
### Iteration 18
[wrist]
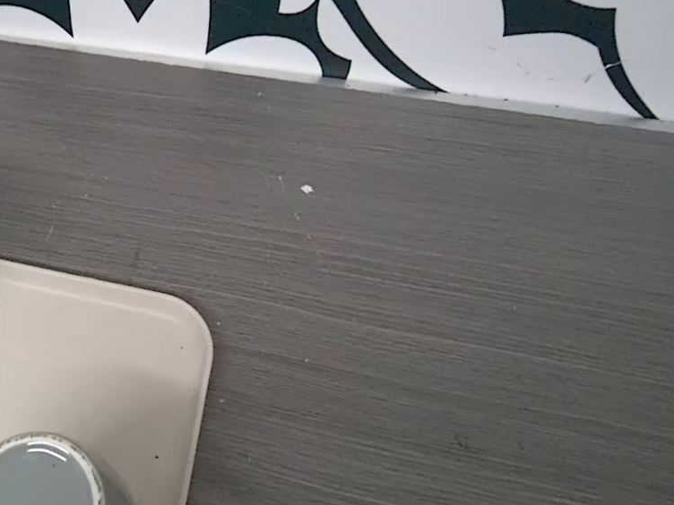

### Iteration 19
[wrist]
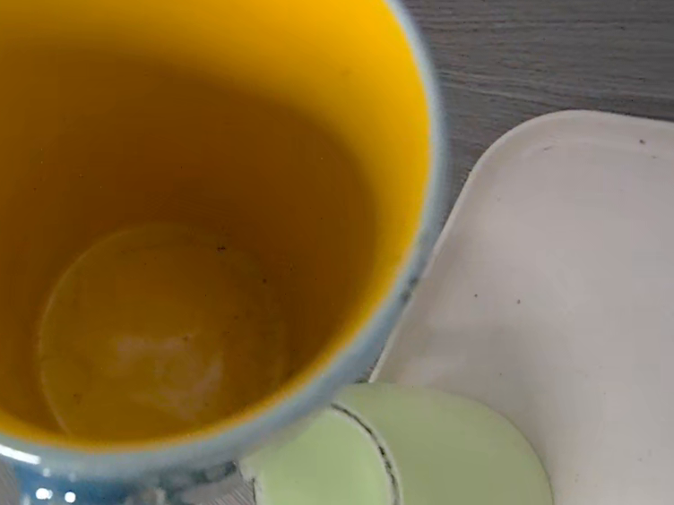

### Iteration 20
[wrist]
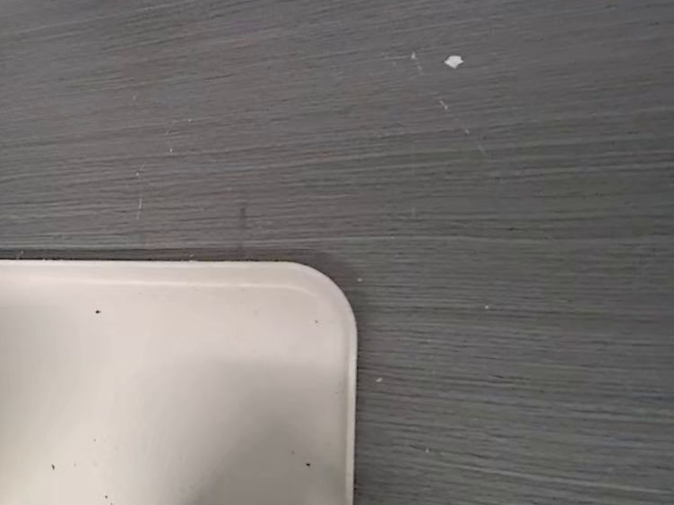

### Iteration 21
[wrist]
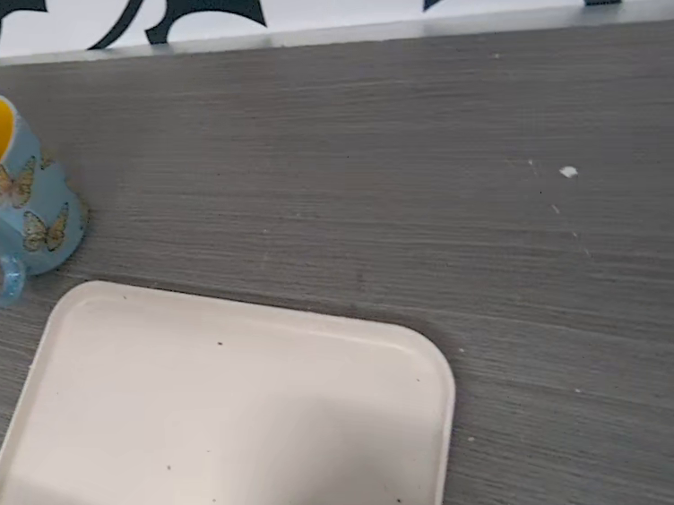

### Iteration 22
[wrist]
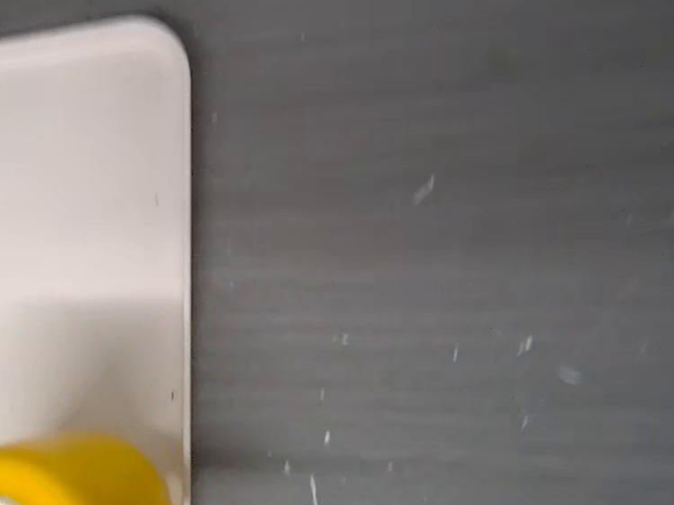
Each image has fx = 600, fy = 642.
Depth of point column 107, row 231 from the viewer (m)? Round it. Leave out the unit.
0.29
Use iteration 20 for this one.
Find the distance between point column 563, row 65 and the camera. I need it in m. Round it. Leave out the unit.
0.36
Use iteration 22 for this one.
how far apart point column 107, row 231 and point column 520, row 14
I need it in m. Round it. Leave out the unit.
0.21
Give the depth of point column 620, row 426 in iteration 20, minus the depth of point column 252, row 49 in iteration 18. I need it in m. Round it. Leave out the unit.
-0.24
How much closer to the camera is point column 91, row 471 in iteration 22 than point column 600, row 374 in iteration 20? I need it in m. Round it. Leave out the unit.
0.10
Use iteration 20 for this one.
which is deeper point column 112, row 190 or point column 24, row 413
point column 112, row 190
